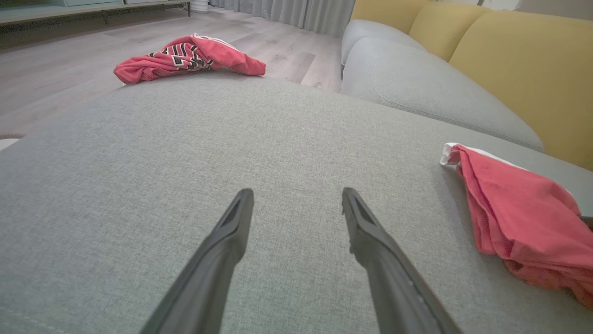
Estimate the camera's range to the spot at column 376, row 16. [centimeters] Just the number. 233.0
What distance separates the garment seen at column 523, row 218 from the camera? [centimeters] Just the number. 18.2
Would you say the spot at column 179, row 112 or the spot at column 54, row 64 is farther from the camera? spot at column 54, row 64
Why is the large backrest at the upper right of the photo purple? The backrest at the upper right is yellow, not purple.
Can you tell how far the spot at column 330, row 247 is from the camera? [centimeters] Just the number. 18.4
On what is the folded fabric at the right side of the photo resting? On a grey upholstered surface.
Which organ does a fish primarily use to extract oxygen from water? A fish primarily uses its gills to extract oxygen from water.
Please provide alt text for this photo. Two pieces of red fabric lie apart on grey upholstered furniture, with a gripper's two dark fingers in the foreground.
